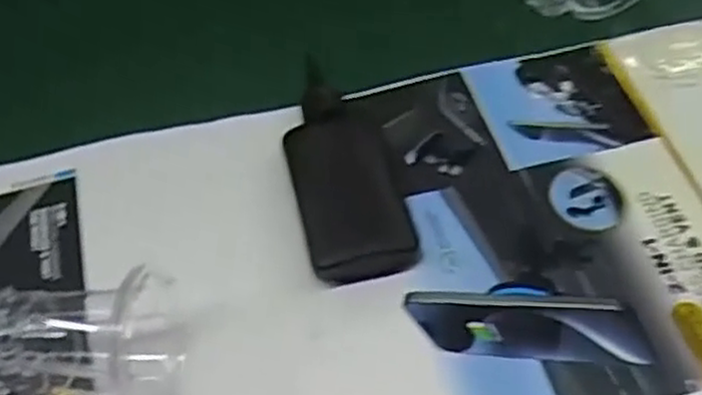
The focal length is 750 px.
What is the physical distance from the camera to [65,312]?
334mm

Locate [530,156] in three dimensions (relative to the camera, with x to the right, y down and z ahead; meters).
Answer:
(0.100, -0.023, 0.416)

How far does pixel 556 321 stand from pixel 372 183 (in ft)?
0.385

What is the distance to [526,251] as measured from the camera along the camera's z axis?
383 millimetres

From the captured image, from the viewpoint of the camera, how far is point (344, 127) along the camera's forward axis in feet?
1.371

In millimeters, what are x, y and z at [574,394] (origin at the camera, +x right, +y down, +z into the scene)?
(102, 90, 340)

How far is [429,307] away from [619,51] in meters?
0.220

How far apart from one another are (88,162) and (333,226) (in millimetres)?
143

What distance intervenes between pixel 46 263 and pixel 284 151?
0.135 m

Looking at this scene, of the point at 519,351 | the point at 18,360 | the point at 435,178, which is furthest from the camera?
the point at 435,178

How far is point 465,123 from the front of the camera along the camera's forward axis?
1.412 feet

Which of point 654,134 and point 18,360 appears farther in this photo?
point 654,134

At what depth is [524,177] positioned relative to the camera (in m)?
0.409

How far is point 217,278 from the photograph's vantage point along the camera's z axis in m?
0.373

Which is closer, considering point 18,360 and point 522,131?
point 18,360

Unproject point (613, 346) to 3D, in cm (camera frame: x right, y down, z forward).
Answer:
(12.4, 7.1, 35.4)

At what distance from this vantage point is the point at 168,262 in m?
0.374

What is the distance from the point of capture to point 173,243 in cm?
38.1

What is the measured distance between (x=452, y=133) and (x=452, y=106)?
20mm

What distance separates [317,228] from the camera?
0.373m

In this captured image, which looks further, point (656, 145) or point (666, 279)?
point (656, 145)

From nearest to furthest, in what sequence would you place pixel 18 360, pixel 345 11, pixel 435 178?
pixel 18 360, pixel 435 178, pixel 345 11

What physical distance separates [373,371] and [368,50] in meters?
0.275
